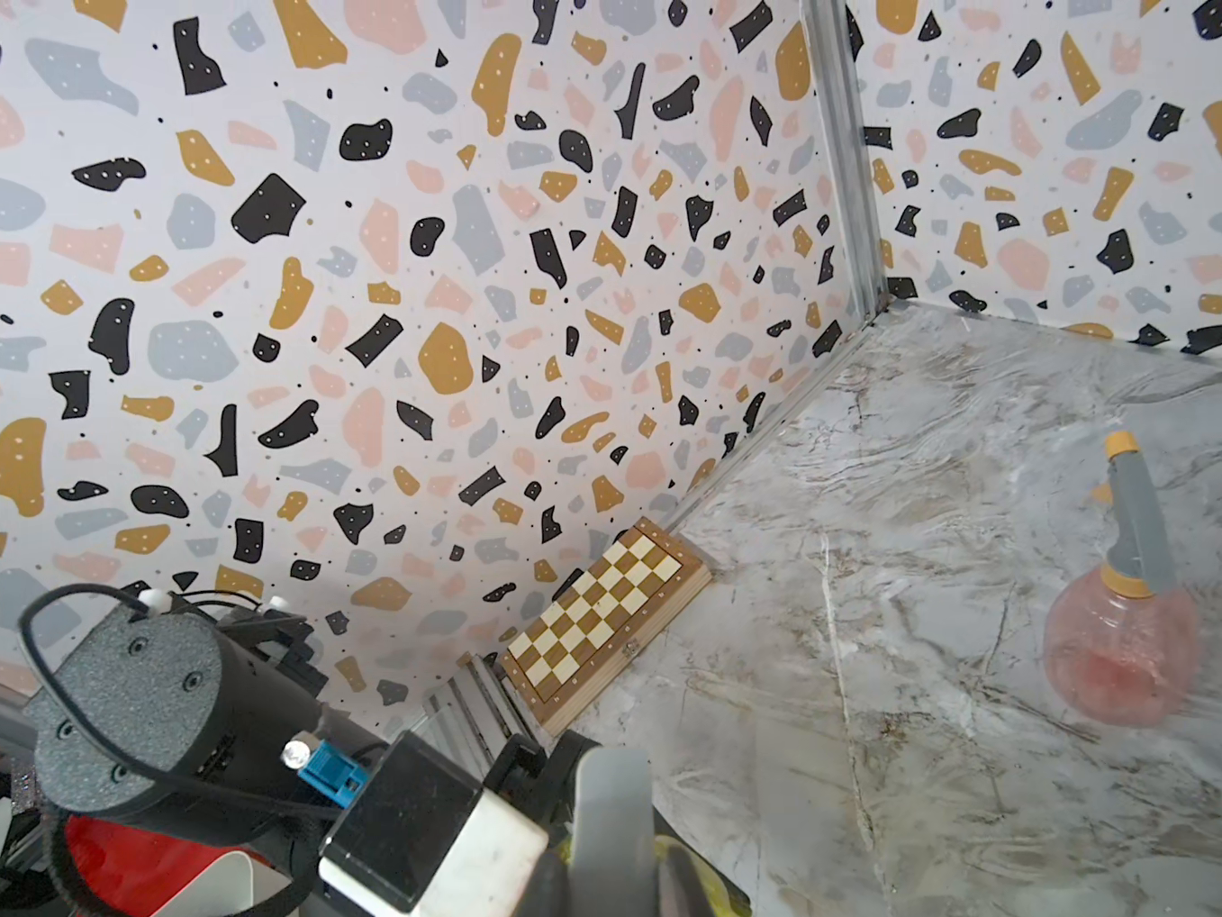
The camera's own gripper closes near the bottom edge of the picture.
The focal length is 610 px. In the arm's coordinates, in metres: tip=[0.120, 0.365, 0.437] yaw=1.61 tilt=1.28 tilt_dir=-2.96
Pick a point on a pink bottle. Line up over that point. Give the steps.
Pink bottle: at (1121, 647)
Spot straight below the gripper: (617, 882)
Offset right in the image ~ 0.192 m
Offset up in the image ~ 0.197 m
Image right, in the arm's axes = (cos(yaw), sin(yaw)) = (cos(1.61), sin(1.61)) = (-0.039, 0.999)
Image up, in the arm's axes = (-sin(yaw), cos(yaw)) = (-0.999, -0.039)
Move = offset right * image right + offset up * image up = 0.192 * (-0.039, 0.999) + 0.197 * (-0.999, -0.039) = (-0.204, 0.184) m
Goal = tip + move = (0.120, 0.365) + (-0.204, 0.184) = (-0.084, 0.549) m
Distance to move = sqrt((-0.204)**2 + 0.184**2) = 0.275 m
Lined up to begin with (within 0.02 m)? 0.275 >= 0.02, so no
